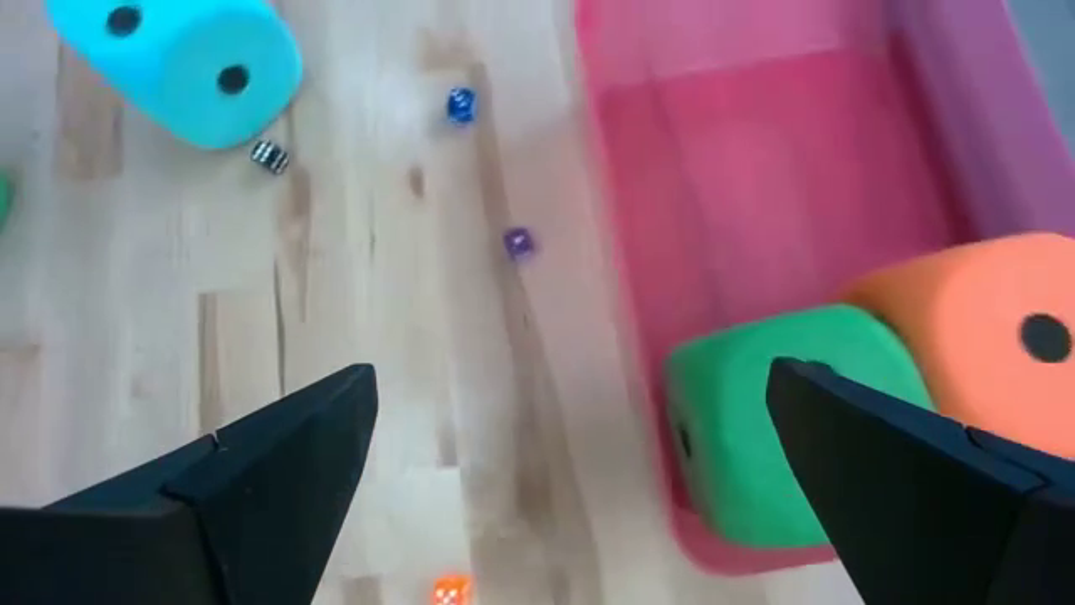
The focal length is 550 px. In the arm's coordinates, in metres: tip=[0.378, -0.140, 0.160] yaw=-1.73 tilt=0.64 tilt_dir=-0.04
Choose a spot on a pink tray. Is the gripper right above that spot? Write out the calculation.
Pink tray: at (778, 187)
Spot straight below the gripper: (587, 431)
Gap right in the image ≈ 0.104 m
Gap up in the image ≈ 0.125 m
Image right, in the arm's axes = (cos(yaw), sin(yaw)) = (cos(-1.73), sin(-1.73)) = (-0.159, -0.987)
Image up, in the arm's axes = (-sin(yaw), cos(yaw)) = (0.987, -0.159)
Move = gap right × image right + gap up × image up = 0.104 × (-0.159, -0.987) + 0.125 × (0.987, -0.159) = (0.107, -0.123) m
New position = tip + move = (0.378, -0.140) + (0.107, -0.123) = (0.485, -0.263) m
Distance to move = √(0.107² + (-0.123)²) = 0.163 m
Lined up (within 0.02 m)? 0.163 ≥ 0.02, so no
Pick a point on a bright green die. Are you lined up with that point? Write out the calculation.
Bright green die: at (751, 505)
Spot straight below the gripper: (587, 431)
Gap right in the image ≈ 0.054 m
Gap up in the image ≈ -0.028 m
Image right, in the arm's axes = (cos(yaw), sin(yaw)) = (cos(-1.73), sin(-1.73)) = (-0.159, -0.987)
Image up, in the arm's axes = (-sin(yaw), cos(yaw)) = (0.987, -0.159)
Move = gap right × image right + gap up × image up = 0.054 × (-0.159, -0.987) + (-0.028) × (0.987, -0.159) = (-0.036, -0.049) m
New position = tip + move = (0.378, -0.140) + (-0.036, -0.049) = (0.342, -0.189) m
Distance to move = √((-0.036)² + (-0.049)²) = 0.061 m
Lined up (within 0.02 m)? 0.061 ≥ 0.02, so no
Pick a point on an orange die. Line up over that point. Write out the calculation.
Orange die: at (976, 303)
Spot straight below the gripper: (587, 431)
Gap right in the image ≈ 0.138 m
Gap up in the image ≈ 0.039 m
Image right, in the arm's axes = (cos(yaw), sin(yaw)) = (cos(-1.73), sin(-1.73)) = (-0.159, -0.987)
Image up, in the arm's axes = (-sin(yaw), cos(yaw)) = (0.987, -0.159)
Move = gap right × image right + gap up × image up = 0.138 × (-0.159, -0.987) + 0.039 × (0.987, -0.159) = (0.017, -0.142) m
New position = tip + move = (0.378, -0.140) + (0.017, -0.142) = (0.395, -0.282) m
Distance to move = √(0.017² + (-0.142)²) = 0.143 m
Lined up before moving (within 0.02 m)? 0.143 ≥ 0.02, so no
